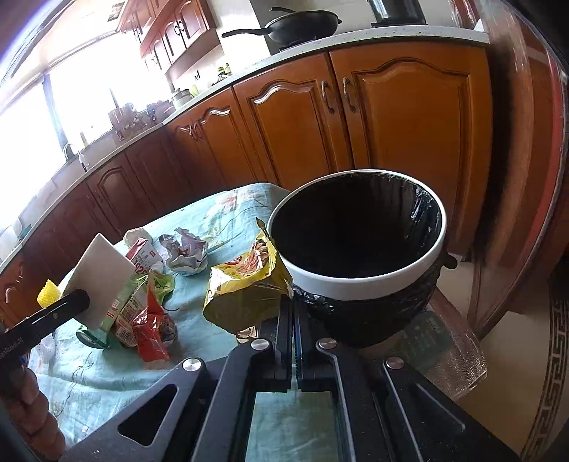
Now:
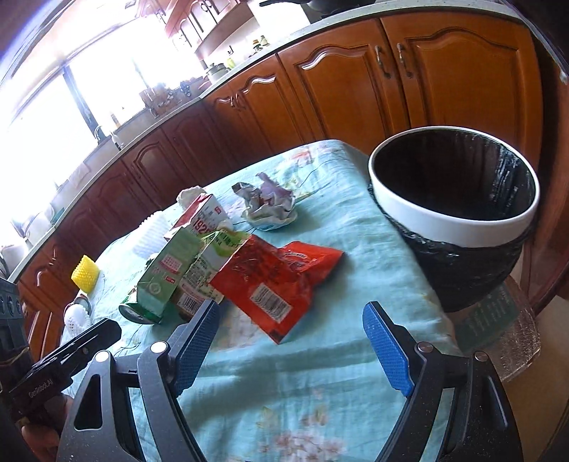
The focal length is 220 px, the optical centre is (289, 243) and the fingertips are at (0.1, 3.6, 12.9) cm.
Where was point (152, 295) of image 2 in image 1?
[97, 326]
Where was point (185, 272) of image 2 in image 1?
[121, 310]
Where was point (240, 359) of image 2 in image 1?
[153, 378]
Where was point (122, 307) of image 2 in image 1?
[79, 333]
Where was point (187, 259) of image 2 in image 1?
[123, 299]
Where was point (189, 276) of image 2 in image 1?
[124, 313]
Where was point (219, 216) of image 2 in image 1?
[153, 259]
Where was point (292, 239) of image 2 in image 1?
[202, 286]
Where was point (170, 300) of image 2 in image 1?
[110, 331]
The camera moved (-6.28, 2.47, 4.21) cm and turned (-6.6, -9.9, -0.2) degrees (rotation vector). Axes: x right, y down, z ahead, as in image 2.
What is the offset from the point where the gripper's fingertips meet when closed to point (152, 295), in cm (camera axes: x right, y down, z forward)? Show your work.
In image 1: (97, 326)
Lens distortion: too large to triangulate
Depth by eye ≈ 15.6 cm
Right of the camera ≈ -11.6 cm
Down from the camera ≈ 4.4 cm
Offset = (right, down, depth) − fingertips = (-11.6, 4.4, 15.6) − (0.1, 3.6, 12.9) = (-11.7, 0.8, 2.7) cm
Between the fingers? no
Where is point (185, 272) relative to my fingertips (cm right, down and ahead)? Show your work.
In image 1: (121, 310)
Lens distortion: too large to triangulate
Depth by eye ≈ 18.4 cm
Right of the camera ≈ -9.5 cm
Down from the camera ≈ 2.7 cm
Offset = (right, down, depth) − fingertips = (-9.5, 2.7, 18.4) − (0.1, 3.6, 12.9) = (-9.6, -0.9, 5.5) cm
Between the fingers? no
